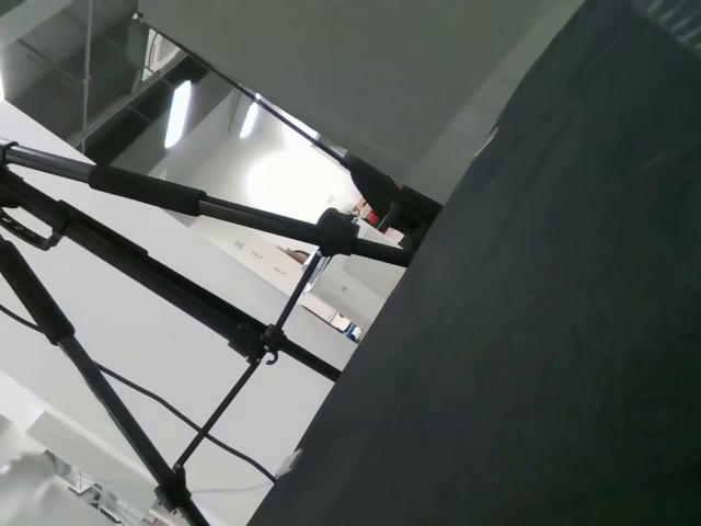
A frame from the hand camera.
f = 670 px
- Can you see whether the point at 520,210 or the point at 131,69 is farther from the camera?
- Farther: the point at 131,69
- Can you see whether the point at 669,37 or the point at 98,49 is farther from the camera?
- Farther: the point at 98,49
- Can you see whether the point at 400,395 or the point at 595,199 is farther from the camera?
- Farther: the point at 400,395
- What's the distance from my viewpoint to the point at 163,151?
- Around 694.9 centimetres.
- Next, the distance between the point at 163,151 and the point at 669,37.
- Estimated: 703.4 centimetres.
- Tell me how far it is between the point at 400,395 and the point at 520,210.
- Close to 12.0 centimetres.
